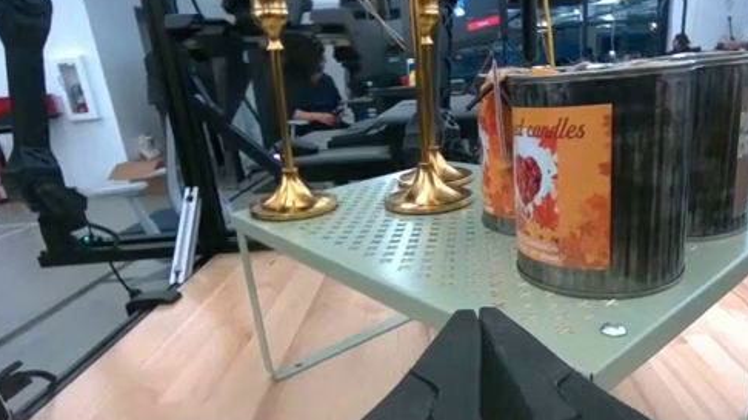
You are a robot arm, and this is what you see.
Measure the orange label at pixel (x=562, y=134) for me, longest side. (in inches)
2.3
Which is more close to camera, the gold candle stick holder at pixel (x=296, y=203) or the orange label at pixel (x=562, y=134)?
orange label
